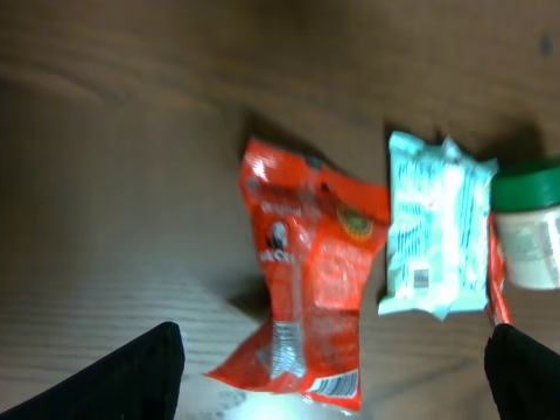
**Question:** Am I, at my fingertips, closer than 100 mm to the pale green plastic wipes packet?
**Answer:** no

